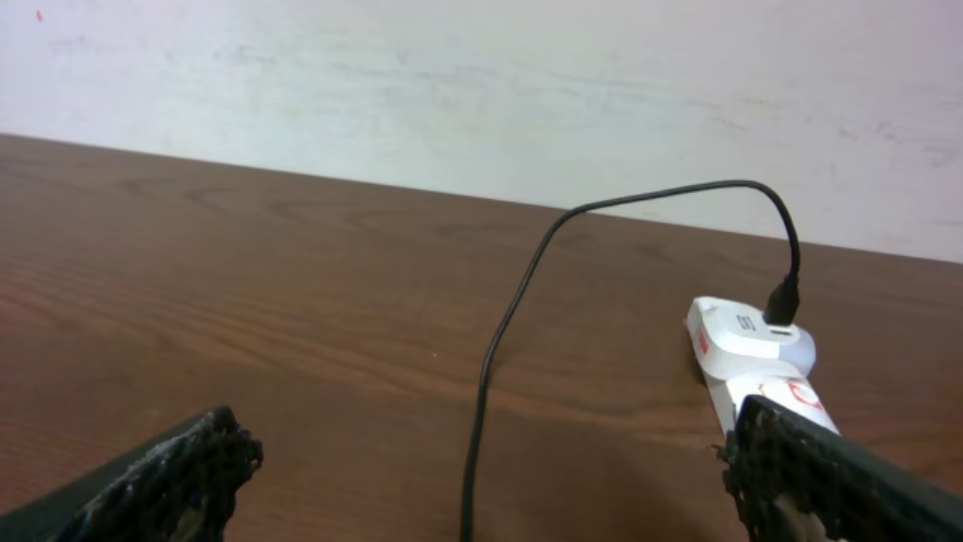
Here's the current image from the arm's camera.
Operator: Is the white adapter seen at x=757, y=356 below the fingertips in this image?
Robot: No
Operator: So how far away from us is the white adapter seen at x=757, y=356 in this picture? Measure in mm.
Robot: 314 millimeters
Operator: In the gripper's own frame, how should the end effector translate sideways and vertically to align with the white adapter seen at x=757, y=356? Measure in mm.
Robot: Right: 180 millimeters and down: 111 millimeters
